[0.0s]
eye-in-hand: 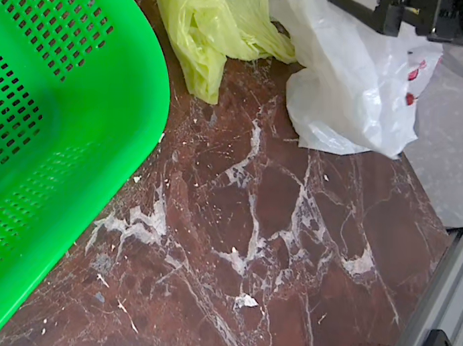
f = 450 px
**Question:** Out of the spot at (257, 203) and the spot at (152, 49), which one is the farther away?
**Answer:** spot at (257, 203)

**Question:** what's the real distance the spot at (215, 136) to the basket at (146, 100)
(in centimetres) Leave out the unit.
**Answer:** 18.5

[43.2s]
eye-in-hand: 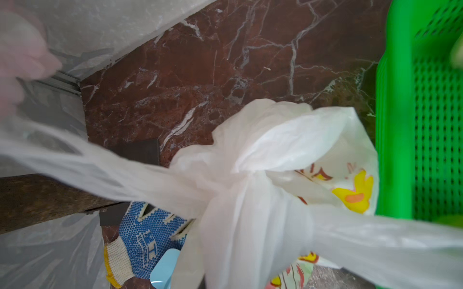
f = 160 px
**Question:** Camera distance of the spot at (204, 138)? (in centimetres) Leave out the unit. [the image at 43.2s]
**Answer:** 28.3

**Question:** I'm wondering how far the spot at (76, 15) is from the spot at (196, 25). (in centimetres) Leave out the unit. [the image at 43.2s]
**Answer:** 20.6

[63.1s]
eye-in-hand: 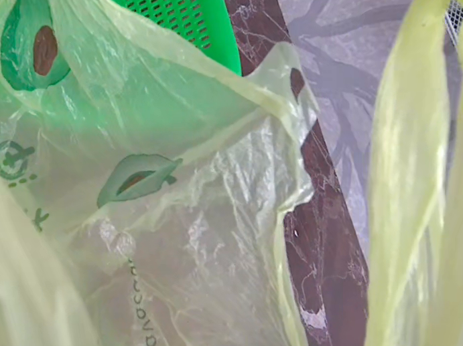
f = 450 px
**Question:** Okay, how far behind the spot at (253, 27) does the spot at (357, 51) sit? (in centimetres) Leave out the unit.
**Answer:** 15.1

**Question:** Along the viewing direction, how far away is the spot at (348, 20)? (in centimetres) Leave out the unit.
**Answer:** 86.8

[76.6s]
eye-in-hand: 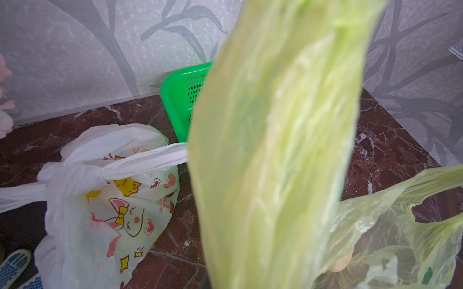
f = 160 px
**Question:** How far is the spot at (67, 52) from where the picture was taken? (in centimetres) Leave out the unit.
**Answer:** 32.4

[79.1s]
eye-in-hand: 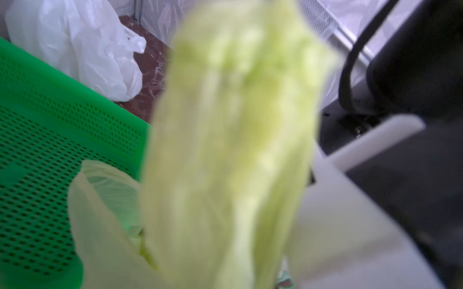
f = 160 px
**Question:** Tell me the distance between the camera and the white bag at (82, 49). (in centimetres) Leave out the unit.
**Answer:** 26.4

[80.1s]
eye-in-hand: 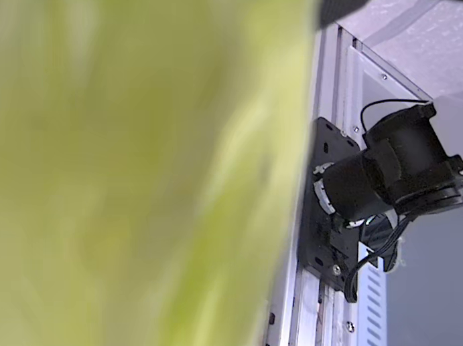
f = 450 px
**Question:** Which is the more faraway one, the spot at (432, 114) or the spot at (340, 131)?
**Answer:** spot at (340, 131)

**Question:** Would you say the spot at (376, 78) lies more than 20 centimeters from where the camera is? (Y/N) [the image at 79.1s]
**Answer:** N

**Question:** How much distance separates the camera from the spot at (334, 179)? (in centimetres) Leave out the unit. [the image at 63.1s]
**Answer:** 81.4

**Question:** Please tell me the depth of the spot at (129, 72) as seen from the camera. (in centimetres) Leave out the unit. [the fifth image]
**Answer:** 32.4

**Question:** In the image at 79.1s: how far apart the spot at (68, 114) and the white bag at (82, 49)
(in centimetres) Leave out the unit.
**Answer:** 11.3

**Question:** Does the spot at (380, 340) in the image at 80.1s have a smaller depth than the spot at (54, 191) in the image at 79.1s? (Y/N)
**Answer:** N

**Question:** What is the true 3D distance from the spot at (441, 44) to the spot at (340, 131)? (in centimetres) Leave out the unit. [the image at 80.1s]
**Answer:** 26.8

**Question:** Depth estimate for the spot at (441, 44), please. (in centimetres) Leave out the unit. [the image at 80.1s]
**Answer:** 79.8

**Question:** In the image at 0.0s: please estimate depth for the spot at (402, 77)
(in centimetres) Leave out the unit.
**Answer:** 46.7

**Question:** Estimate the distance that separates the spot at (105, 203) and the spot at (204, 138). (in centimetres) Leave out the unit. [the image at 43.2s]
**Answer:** 17.8

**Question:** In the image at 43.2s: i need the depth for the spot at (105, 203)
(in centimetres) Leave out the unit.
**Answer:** 25.0

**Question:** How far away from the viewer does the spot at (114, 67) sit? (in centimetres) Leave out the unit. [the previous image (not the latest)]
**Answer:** 29.8

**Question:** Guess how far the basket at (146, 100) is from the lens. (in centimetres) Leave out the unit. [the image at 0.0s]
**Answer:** 29.1

